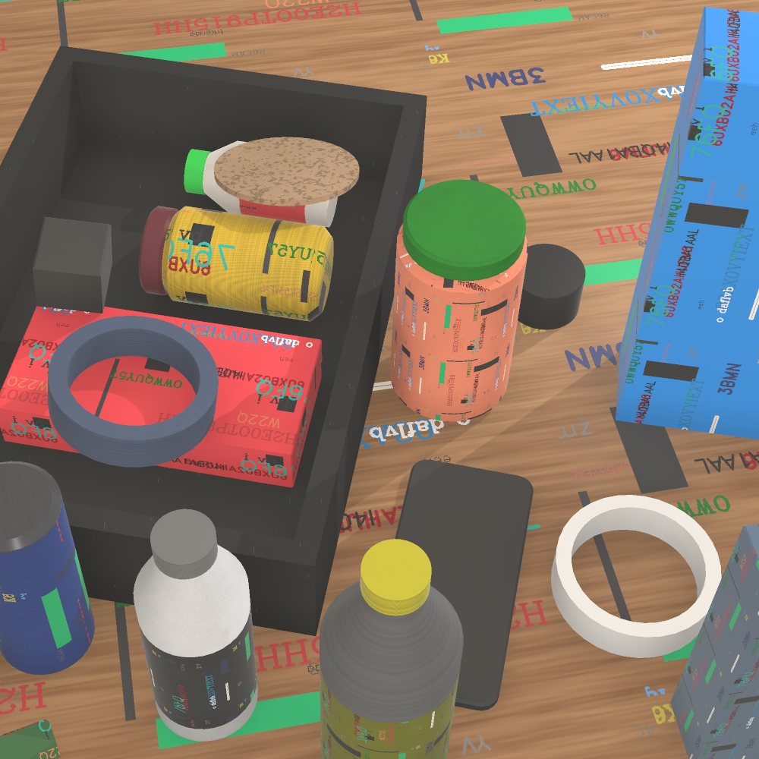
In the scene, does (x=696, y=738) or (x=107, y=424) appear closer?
(x=696, y=738)

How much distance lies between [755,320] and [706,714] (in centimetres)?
22.7

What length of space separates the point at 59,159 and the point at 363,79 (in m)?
0.249

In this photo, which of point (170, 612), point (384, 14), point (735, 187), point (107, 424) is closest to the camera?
point (170, 612)

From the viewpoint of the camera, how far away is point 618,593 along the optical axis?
2.704 ft

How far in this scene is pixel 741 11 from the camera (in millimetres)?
722

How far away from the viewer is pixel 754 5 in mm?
1174

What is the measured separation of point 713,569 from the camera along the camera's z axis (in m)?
0.808

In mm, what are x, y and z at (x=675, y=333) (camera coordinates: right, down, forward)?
(172, -27, 831)

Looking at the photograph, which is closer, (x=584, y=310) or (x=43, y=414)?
(x=43, y=414)

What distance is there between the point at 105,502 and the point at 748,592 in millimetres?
388

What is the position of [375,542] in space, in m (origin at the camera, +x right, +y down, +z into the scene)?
(-0.002, 0.096, 0.842)

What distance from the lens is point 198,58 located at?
1114 mm

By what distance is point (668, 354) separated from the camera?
2.777 feet

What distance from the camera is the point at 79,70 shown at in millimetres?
998

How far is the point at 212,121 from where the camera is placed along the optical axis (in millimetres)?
1013

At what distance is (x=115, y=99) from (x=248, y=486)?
32.2 cm

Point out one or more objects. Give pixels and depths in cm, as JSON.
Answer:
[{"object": "bottle", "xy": [389, 661], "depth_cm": 62.1}, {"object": "coaster", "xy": [286, 171], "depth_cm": 93.5}]
